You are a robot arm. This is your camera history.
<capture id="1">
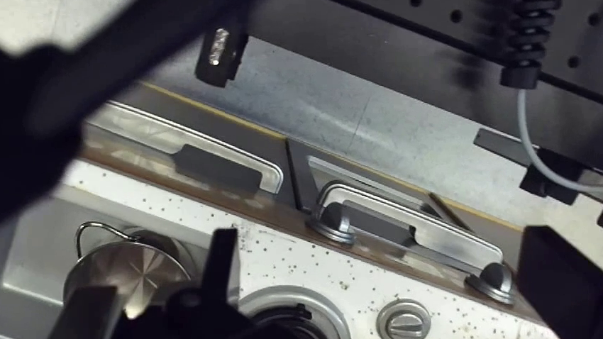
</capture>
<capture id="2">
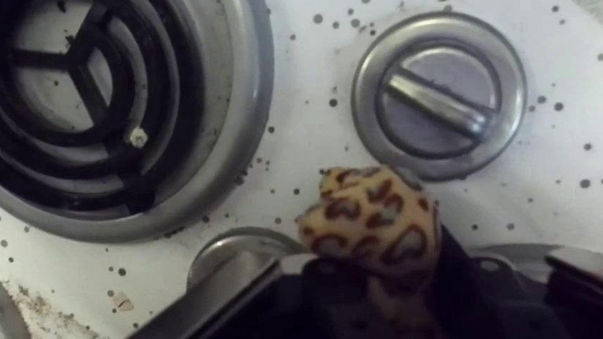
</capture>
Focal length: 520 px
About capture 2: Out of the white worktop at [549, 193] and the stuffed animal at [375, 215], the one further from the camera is the white worktop.
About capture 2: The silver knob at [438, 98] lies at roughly 0.173 meters from the camera.
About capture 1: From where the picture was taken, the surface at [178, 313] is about 0.107 meters away.
